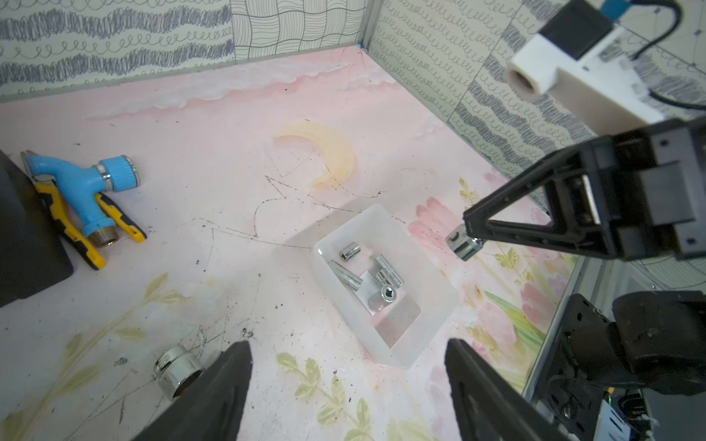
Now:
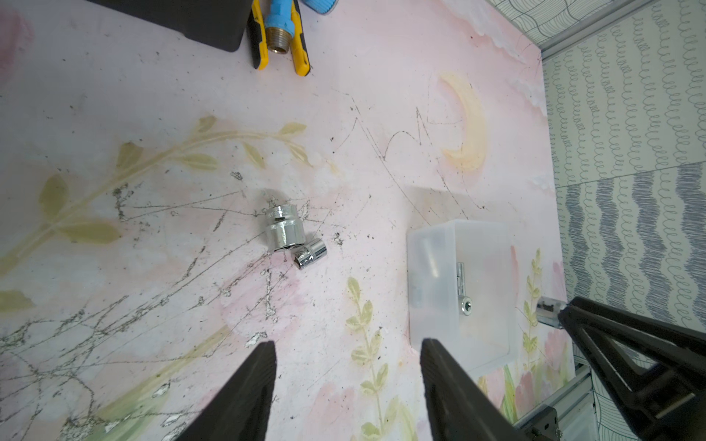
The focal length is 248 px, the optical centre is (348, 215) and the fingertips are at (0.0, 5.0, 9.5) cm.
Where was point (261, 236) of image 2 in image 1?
[166, 393]
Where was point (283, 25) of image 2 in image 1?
[97, 226]
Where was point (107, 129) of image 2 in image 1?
out of view
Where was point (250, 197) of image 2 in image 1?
[142, 367]
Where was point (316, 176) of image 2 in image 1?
[198, 301]
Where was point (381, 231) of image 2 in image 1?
[287, 293]
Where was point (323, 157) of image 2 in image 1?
[196, 282]
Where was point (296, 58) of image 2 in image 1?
[129, 234]
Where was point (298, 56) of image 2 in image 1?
[128, 232]
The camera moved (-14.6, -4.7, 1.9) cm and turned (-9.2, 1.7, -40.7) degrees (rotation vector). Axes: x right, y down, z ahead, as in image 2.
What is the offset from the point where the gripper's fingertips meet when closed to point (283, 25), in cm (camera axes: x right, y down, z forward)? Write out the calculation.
Same point in image 1: (97, 226)
Lens distortion: small
Corrected for the turn = (97, 226) rotated by (9.2, -1.7, 40.7) degrees = (139, 3)
Shift in x = 139 - 283 = -144 px
Pixels from centre = 139 - 348 = -209 px
Depth = (focal length * move right - pixels from centre * move ahead) / shift = (248 * (-14.6) - (-209) * 1.9) / (-144) = (-3620.8 - (-397.1)) / (-144) = -3223.7 / (-144) = 22.4 cm
Right of the camera: about -5.8 cm
Down from the camera: about -16.0 cm
From the fingertips = (right, down, depth) - fingertips = (-5.8, -16.0, 22.4) - (0.0, 5.0, 9.5) = (-5.8, -21.0, 12.9) cm
Would closing now pinch that exact spot? no
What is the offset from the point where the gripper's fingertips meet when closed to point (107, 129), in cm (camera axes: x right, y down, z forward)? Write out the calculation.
Same point in image 1: out of view, so can't triangulate
Depth by eye: about 17.1 cm
Right of the camera: about -16.7 cm
Down from the camera: about -5.5 cm
From the fingertips = (right, down, depth) - fingertips = (-16.7, -5.5, 17.1) - (0.0, 5.0, 9.5) = (-16.7, -10.5, 7.6) cm
Would closing now pinch that exact spot? no
